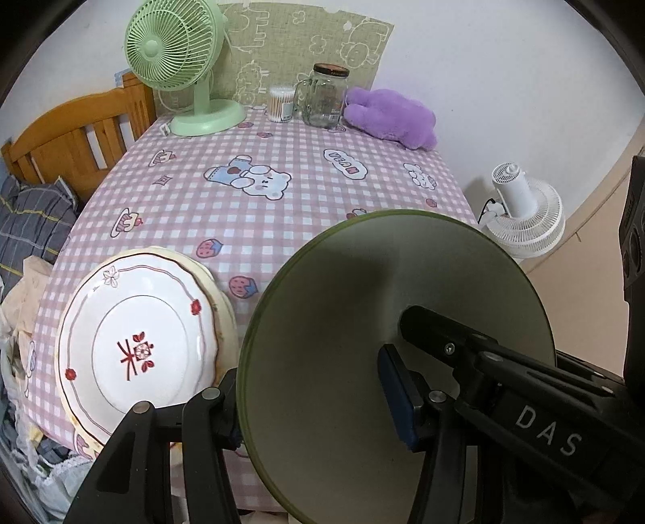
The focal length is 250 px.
Give me the range from the camera to the surface at (x=480, y=108). In cm, please. Leave out the unit.

44.9

What's the z-distance of the purple plush from the camera? In cm, please. Leave out the unit.

43.7

Quick check: how far is the surface at (x=516, y=196) from the surface at (x=391, y=229)? In cm, please. Leave out the unit.

65.5

Do you see a cotton-swab tub anywhere? (yes/no)

Yes

